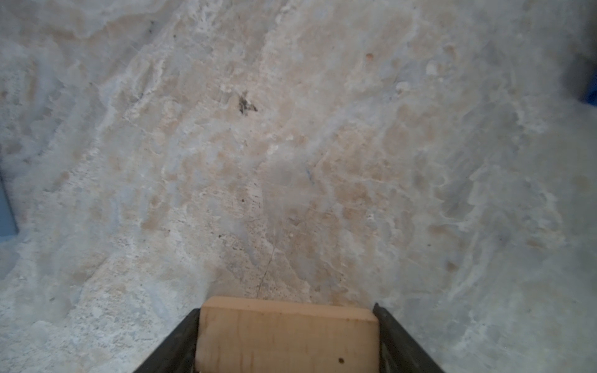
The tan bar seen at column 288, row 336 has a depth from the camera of 8 centimetres.
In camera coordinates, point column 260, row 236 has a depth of 10 centimetres.
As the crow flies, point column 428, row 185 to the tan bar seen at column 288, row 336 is 9 centimetres.
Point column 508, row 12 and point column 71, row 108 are 22 centimetres apart.
